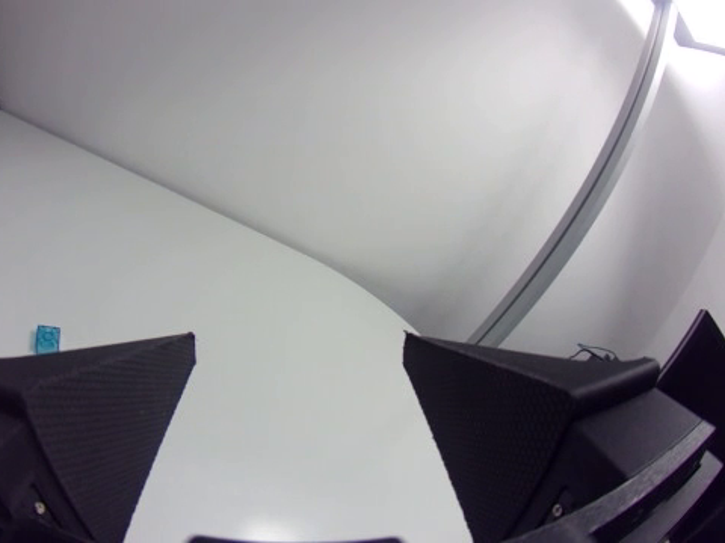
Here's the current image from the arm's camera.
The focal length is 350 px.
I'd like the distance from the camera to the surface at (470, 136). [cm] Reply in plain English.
The camera depth at the surface at (470, 136) is 75.3 centimeters.
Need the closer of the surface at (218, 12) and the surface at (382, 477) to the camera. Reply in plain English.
Depth-wise, of the surface at (218, 12) and the surface at (382, 477), the nearer is the surface at (382, 477).
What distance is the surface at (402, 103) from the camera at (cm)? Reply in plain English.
The distance from the camera to the surface at (402, 103) is 70.2 centimeters.
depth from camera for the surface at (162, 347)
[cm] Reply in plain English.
The surface at (162, 347) has a depth from the camera of 8.1 centimeters.
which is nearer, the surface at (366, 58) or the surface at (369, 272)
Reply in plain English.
Of the two, the surface at (366, 58) and the surface at (369, 272), the one nearest the camera is the surface at (366, 58).
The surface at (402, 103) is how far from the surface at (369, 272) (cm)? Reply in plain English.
The segment joining the surface at (369, 272) and the surface at (402, 103) has a length of 43.7 centimeters.
